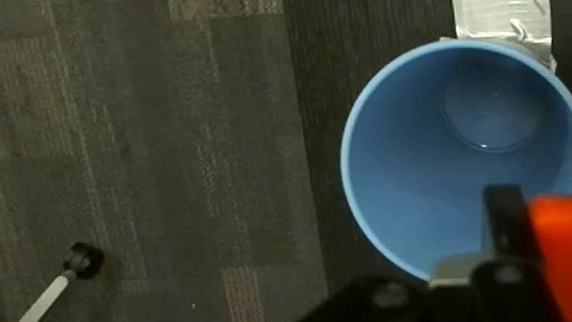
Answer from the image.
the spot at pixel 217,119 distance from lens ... 1.49 metres
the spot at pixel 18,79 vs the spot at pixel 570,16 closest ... the spot at pixel 570,16
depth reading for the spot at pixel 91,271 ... 1.66 metres
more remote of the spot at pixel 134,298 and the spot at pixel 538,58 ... the spot at pixel 134,298
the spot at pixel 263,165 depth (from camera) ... 1.48 metres
